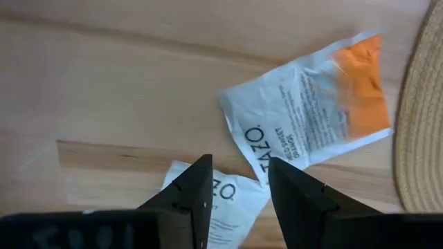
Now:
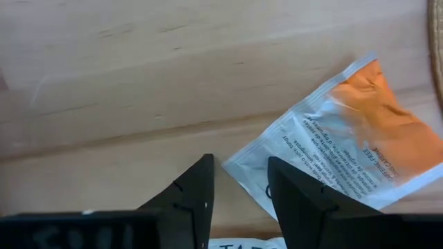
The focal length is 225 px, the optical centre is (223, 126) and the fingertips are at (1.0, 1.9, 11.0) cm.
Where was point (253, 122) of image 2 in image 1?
[252, 62]
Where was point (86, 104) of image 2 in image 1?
out of view
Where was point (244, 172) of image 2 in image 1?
[232, 108]
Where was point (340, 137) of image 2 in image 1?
[325, 97]
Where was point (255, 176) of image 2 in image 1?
[241, 116]
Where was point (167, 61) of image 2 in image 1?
out of view
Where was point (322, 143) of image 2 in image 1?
[307, 98]
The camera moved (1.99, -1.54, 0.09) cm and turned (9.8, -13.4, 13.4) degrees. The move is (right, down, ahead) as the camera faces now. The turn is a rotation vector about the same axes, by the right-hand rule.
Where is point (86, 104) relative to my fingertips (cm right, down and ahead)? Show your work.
In image 1: out of view, so can't triangulate
Depth: about 9.7 cm
Right of the camera = (x - centre x) * depth / focal length = (86 - 223) * 9.7 / 225 = -5.9 cm
Down from the camera = (y - centre y) * depth / focal length = (104 - 126) * 9.7 / 225 = -0.9 cm
Offset = (right, down, depth) - fingertips = (-5.9, -0.9, 9.7) - (1.0, 1.9, 11.0) = (-6.9, -2.8, -1.3) cm
Between the fingers? no
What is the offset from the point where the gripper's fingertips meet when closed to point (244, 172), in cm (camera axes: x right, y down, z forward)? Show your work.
In image 1: (232, 108)
Lens distortion: small
With the camera's turn undone = (232, 108) rotated by (-9.8, 13.4, -13.4) degrees = (286, 138)
Parallax in x = 286 - 244 = 42 px
Pixels from centre = 286 - 223 = 63 px
Depth = (focal length * move right - pixels from centre * move ahead) / parallax = (225 * 1.99 - 63 * 0.09) / 42 = (447.75 - 5.67) / 42 = 442.08 / 42 = 10.5 cm
Right of the camera = (x - centre x) * depth / focal length = (244 - 223) * 10.5 / 225 = 1.0 cm
Down from the camera = (y - centre y) * depth / focal length = (172 - 126) * 10.5 / 225 = 2.1 cm
Offset = (right, down, depth) - fingertips = (1.0, 2.1, 10.5) - (1.0, 1.9, 11.0) = (0.0, 0.2, -0.5) cm
Between the fingers? yes
